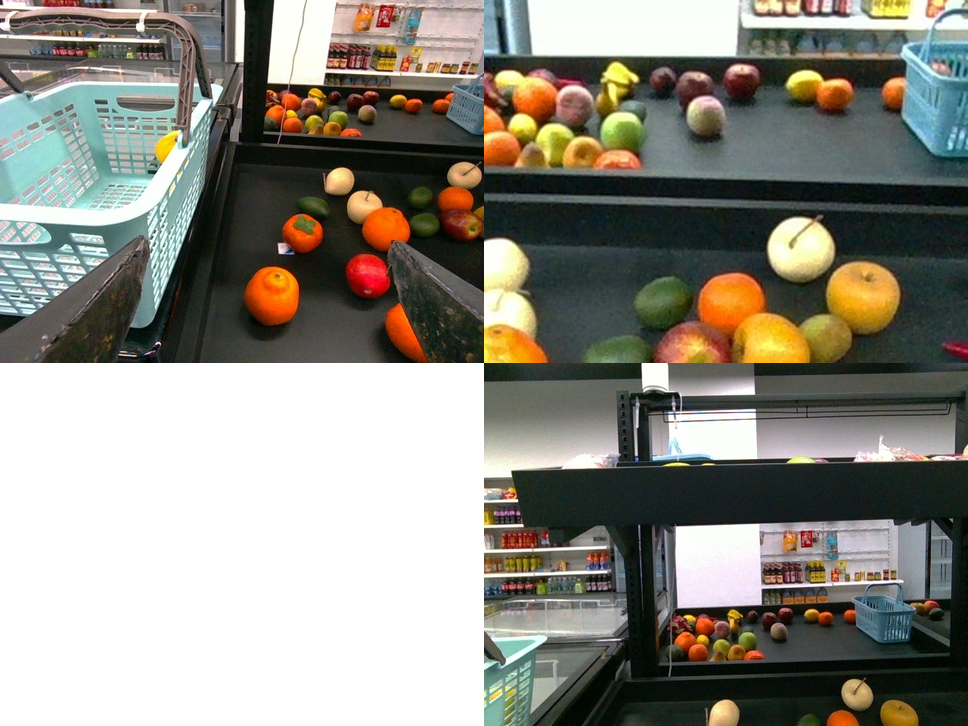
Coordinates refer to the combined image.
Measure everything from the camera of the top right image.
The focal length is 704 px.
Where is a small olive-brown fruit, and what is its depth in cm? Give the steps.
Pixel: (826, 339)
Edge pixels: (819, 313), (836, 361)
Apparent size = sqrt((836 - 819)^2 + (361 - 313)^2) = 51 px
Real size: about 5.6 cm
Depth = focal length * real size / apparent size = 704 * 5.6 / 51 = 77.3 cm
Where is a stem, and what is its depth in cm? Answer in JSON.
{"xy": [808, 231], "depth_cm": 92.1}
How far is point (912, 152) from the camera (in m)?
1.37
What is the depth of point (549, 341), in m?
0.83
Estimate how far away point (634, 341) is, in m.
0.77
